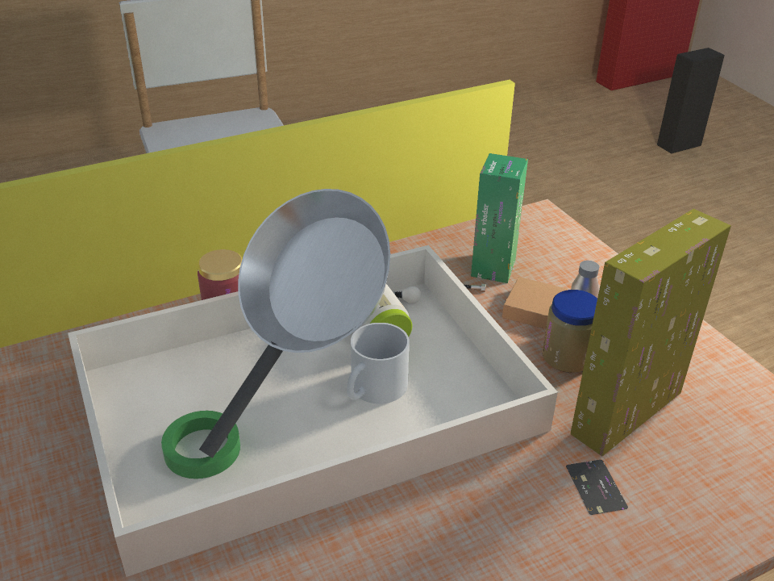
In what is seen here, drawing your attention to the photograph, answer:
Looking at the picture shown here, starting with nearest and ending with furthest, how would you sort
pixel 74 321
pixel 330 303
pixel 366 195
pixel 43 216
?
1. pixel 330 303
2. pixel 43 216
3. pixel 74 321
4. pixel 366 195

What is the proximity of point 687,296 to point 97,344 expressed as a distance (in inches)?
33.54

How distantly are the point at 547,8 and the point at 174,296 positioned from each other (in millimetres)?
2915

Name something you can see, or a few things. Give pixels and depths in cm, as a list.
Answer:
- box (647, 328): 106.3 cm
- pan (307, 283): 121.0 cm

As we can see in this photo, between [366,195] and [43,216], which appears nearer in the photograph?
[43,216]

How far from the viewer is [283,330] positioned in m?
1.197

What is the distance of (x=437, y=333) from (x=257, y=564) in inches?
19.71

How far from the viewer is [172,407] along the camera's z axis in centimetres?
123.3

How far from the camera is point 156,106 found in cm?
353.2

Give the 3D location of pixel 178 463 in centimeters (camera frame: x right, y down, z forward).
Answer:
(-27.6, 22.9, 111.5)

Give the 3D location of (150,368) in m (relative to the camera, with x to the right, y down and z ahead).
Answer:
(-0.365, 0.120, 1.300)

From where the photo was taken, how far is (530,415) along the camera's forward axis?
1169 millimetres

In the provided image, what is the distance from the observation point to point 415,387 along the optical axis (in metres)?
1.273

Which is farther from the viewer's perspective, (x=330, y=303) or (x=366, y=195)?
(x=366, y=195)

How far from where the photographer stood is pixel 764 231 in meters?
3.080

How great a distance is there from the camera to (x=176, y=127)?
8.789 ft

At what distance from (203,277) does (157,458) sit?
0.310 metres

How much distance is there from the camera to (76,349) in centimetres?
122.4
